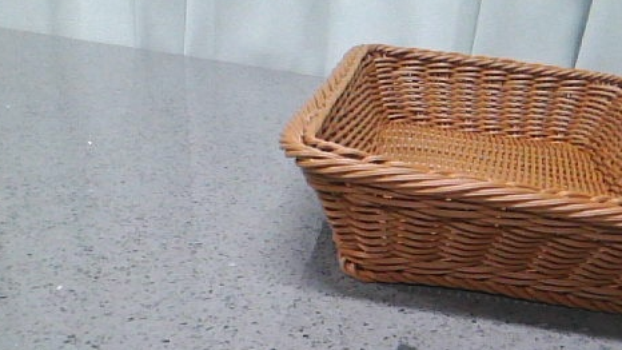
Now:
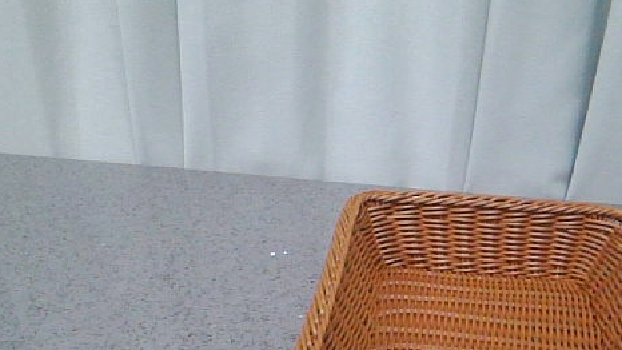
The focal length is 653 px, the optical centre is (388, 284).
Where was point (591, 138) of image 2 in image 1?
[591, 45]
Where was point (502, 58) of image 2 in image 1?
out of view
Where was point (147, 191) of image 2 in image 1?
[146, 64]
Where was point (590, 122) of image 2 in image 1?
[591, 27]
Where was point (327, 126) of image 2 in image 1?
[332, 18]
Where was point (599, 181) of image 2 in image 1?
hidden
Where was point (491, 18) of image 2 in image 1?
out of view
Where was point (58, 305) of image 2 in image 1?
[54, 115]
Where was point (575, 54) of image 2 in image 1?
out of view
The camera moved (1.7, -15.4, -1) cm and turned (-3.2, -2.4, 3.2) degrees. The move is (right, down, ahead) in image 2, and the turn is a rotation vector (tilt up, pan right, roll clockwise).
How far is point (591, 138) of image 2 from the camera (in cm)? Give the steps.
Match in image 1: (591, 45)
Lens distortion: small
With the camera's turn undone = (591, 45) rotated by (3.2, 2.4, -3.2) degrees = (611, -13)
Shift in y = -13 − 138 = -151 px
Pixels from centre = -13 − 284 = -297 px
Depth = (focal length × move down − pixels from centre × move ahead) / shift = (653 × (-15.4) − (-297) × (-1)) / (-151) = (-10056.2 − 297) / (-151) = -10353.2 / (-151) = 68.6 cm
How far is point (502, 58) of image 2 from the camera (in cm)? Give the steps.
Match in image 1: out of view, so can't triangulate
Estimated depth ≈ 64.9 cm
